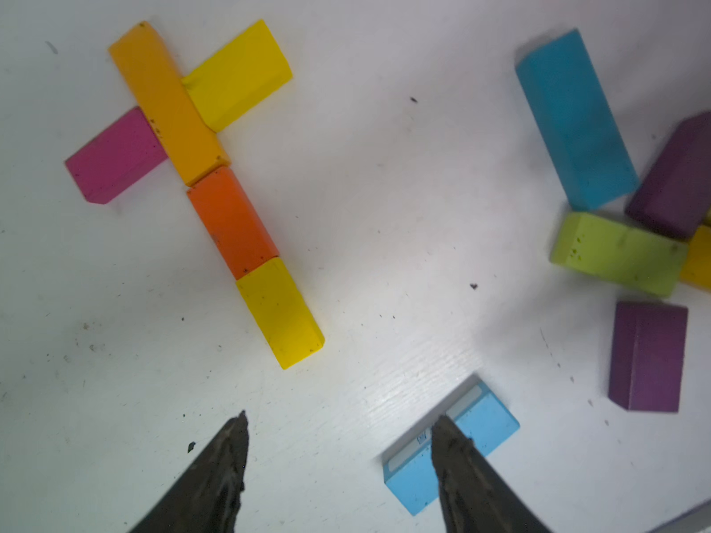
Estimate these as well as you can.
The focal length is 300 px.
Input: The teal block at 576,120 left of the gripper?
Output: nope
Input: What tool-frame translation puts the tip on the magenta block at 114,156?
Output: 14.1 cm to the left, 5.9 cm up, 13.2 cm forward
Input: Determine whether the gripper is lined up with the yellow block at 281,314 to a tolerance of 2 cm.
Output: nope
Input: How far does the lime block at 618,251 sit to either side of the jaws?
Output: 15.7 cm to the right
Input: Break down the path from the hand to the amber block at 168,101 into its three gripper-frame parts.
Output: 10.5 cm to the left, 8.8 cm up, 14.1 cm forward
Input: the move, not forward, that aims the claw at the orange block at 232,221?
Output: 6.6 cm to the left, 2.6 cm up
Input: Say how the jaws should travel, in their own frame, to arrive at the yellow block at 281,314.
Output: 3.7 cm to the left, 2.3 cm down, 9.0 cm forward
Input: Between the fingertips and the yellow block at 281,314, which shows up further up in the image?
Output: the yellow block at 281,314
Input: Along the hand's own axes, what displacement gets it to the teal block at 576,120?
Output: 13.2 cm to the right, 7.9 cm up, 12.1 cm forward
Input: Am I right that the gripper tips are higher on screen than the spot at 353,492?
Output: yep
